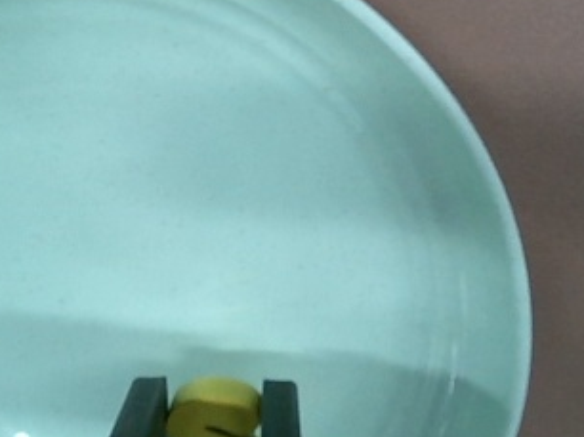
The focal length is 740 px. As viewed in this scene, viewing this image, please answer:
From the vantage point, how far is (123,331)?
18.1 centimetres

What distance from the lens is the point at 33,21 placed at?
0.505ft

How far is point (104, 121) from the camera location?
0.163 metres

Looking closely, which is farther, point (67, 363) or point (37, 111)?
point (67, 363)

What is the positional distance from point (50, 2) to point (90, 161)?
3.6 centimetres

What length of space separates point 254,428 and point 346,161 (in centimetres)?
6.0

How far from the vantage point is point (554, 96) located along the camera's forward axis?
168mm

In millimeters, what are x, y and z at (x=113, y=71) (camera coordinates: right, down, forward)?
(-39, -32, 159)

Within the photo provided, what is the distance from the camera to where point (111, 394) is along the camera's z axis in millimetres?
187

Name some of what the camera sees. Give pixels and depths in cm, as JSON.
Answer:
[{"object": "green plate", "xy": [33, 174], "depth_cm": 16.7}]

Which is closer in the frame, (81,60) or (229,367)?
(81,60)

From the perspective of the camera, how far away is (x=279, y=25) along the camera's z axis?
15.0 centimetres

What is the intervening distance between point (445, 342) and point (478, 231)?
0.031 m

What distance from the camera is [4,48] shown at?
0.512 ft

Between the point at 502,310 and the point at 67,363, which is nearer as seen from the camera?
the point at 502,310

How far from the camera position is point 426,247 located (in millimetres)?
169

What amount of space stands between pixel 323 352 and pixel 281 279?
0.022 m

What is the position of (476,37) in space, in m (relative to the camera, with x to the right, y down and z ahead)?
(0.041, -0.040, 0.163)
